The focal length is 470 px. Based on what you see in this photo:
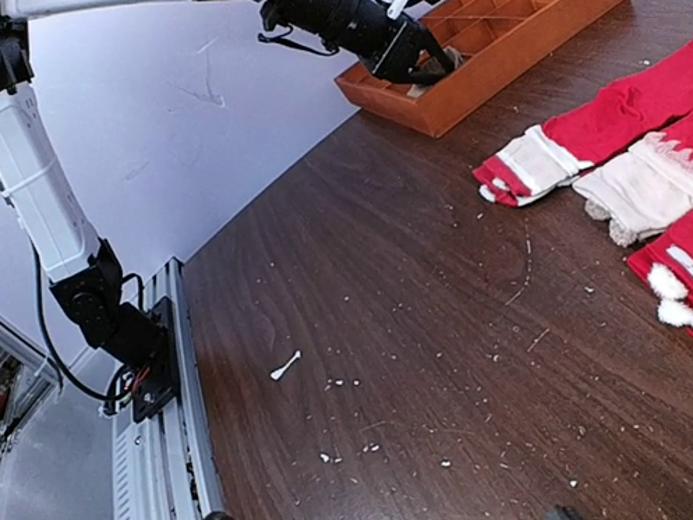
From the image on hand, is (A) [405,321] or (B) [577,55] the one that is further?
(B) [577,55]

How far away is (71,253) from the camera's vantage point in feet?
1.346

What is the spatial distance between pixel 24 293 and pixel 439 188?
65.1 centimetres

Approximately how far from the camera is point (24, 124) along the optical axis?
0.345m

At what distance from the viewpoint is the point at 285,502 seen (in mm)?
283

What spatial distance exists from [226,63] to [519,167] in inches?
18.47

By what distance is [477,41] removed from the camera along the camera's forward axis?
0.552 meters

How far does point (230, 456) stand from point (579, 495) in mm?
258

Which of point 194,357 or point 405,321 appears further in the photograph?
point 194,357

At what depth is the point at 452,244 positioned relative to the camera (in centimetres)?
35.6

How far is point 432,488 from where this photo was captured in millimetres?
232

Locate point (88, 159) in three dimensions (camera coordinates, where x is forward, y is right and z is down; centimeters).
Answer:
(61.0, -37.4, -14.8)

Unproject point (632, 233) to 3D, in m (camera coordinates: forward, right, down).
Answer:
(0.242, 0.166, -0.017)

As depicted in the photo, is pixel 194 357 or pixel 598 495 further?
pixel 194 357

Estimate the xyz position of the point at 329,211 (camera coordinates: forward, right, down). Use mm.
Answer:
(506, -18, -52)

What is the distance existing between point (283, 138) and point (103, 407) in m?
0.461

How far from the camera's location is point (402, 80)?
443 mm

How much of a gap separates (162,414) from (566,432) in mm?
380

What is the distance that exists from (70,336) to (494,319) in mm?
684

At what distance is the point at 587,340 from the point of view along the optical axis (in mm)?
235

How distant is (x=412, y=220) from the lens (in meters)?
0.406

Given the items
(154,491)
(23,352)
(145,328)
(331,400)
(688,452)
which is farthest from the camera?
(23,352)

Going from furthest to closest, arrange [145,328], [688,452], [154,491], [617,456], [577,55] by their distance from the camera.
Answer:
[145,328], [577,55], [154,491], [617,456], [688,452]
